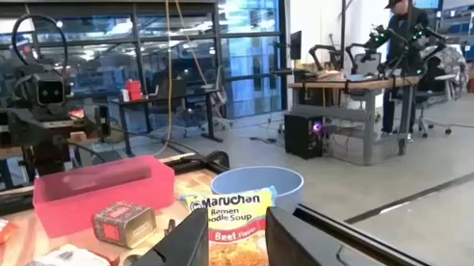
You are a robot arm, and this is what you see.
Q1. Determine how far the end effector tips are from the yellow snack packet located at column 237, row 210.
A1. 300 millimeters.

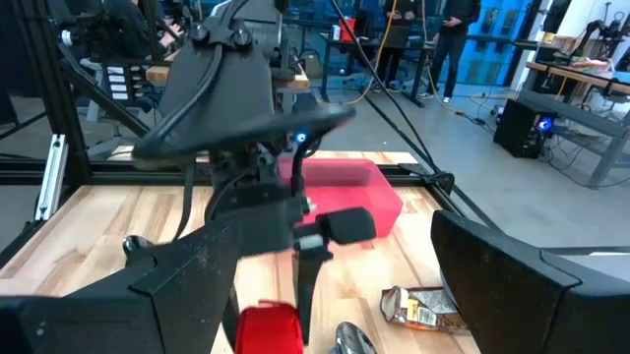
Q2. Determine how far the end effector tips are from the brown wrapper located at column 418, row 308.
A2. 358 millimeters.

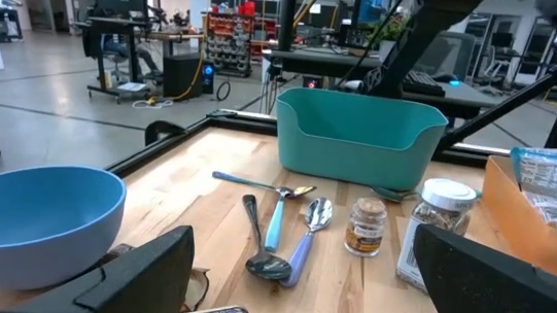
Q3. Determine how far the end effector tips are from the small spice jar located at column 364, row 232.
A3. 266 millimeters.

